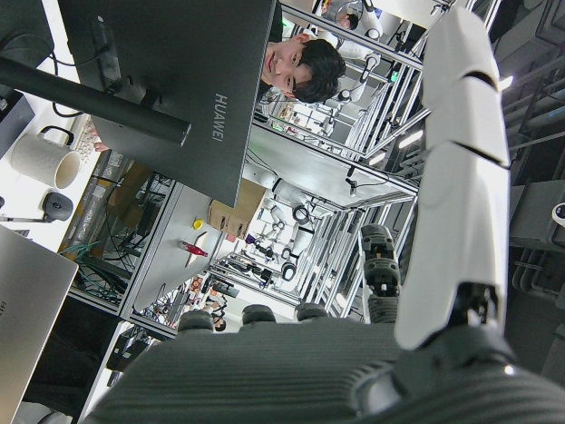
In this image, which is closer: the spot at pixel x=34, y=290 or the spot at pixel x=102, y=332?
=> The spot at pixel x=34, y=290
Tell me how far into the scene the spot at pixel x=3, y=21 sits, measured from the camera. I need it in inches.
=> 25.2 inches
What's the distance from my viewpoint to the spot at pixel x=212, y=383 (inches)?
=> 3.5 inches
Tell me how far into the scene the spot at pixel x=464, y=347 sits, measured from the camera. I need it in inches.
=> 3.1 inches
In this picture, how far from the camera is the spot at pixel x=238, y=110 (inches)?
=> 25.4 inches
What's the distance to the spot at pixel x=330, y=413 from the camera position (inches)?
=> 3.2 inches
How far is it from the spot at pixel x=238, y=110 over to the spot at pixel x=102, y=332 (inches)?
=> 74.2 inches
